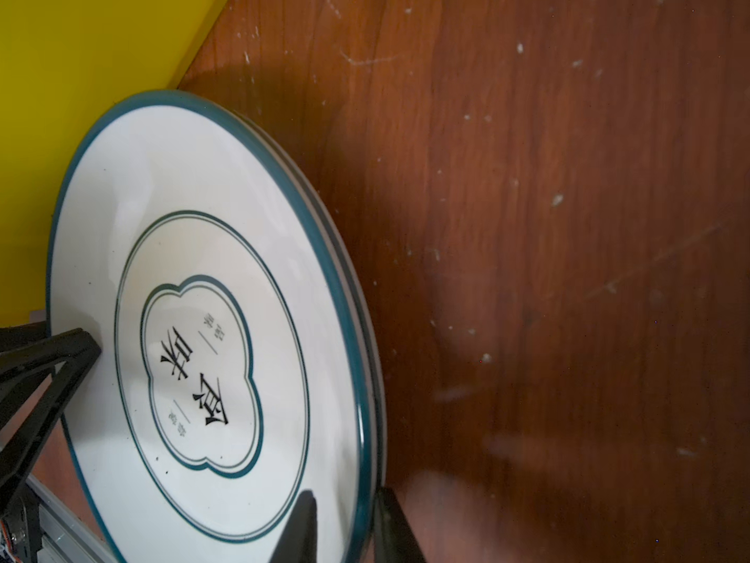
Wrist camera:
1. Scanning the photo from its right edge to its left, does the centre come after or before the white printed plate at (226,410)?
before
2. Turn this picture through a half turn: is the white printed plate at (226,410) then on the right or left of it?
right
